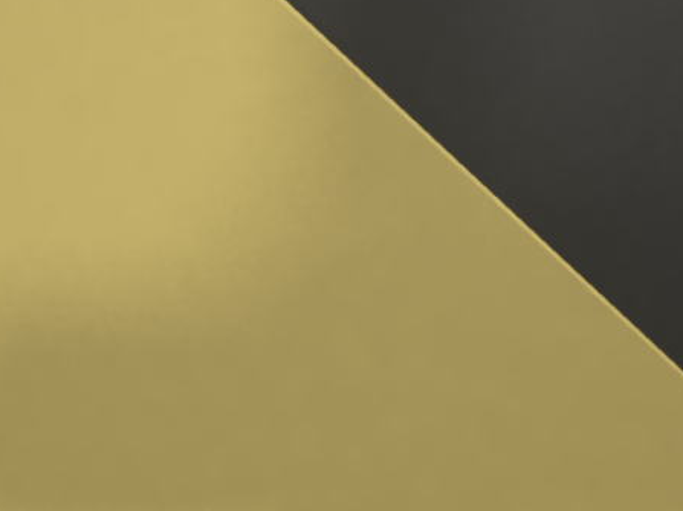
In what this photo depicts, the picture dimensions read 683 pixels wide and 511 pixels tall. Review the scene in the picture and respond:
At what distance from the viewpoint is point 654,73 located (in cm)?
18.7

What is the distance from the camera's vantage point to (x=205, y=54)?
156 millimetres

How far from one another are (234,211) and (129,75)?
1.12 inches

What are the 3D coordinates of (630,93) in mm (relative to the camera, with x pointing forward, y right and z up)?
(187, 56, 32)

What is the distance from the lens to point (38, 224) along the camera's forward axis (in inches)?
6.19

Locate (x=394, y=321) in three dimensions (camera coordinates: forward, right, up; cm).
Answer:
(16.2, 0.9, -1.1)

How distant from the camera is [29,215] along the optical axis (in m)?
0.157

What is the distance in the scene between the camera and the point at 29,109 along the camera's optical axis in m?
0.155

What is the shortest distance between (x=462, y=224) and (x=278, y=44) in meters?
0.043

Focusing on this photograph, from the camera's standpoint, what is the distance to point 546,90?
7.34 inches

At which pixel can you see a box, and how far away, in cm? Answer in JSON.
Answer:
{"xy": [194, 316], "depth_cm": 16.0}

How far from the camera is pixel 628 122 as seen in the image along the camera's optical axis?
0.188 m

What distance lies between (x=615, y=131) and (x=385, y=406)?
0.239 ft

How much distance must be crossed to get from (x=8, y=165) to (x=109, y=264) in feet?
0.077

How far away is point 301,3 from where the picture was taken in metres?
0.182
